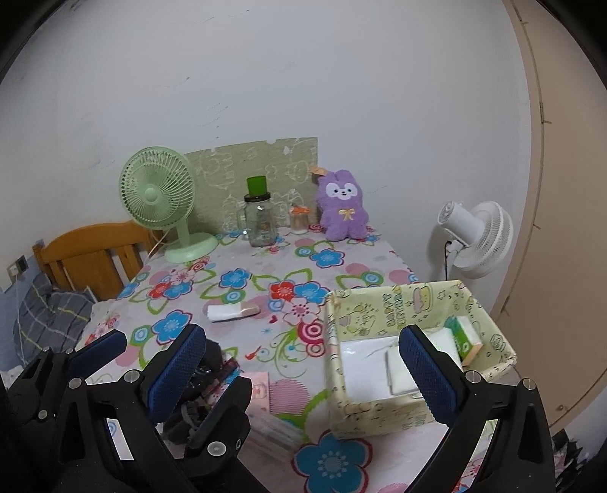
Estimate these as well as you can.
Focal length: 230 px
what's the real distance the point at (200, 323) to the point at (118, 165) Answer: 68.6 cm or so.
Tell me the distance from the viewpoint to the point at (145, 328). Answer: I'd estimate 36.5 cm.
The point at (241, 250) and the point at (443, 275): which of them is farther from the lens? Answer: That's the point at (443, 275).
What's the depth of the point at (271, 107) in this frame? Answer: About 58.9 cm.
Please estimate how far the point at (241, 250) lies from the point at (271, 107). Answer: Straight line: 43.7 cm.
How far off is the point at (180, 79) from whoever took this picture? Answer: About 49.6 cm.
Give me the depth of the point at (200, 323). Answer: Looks like 38.2 cm.
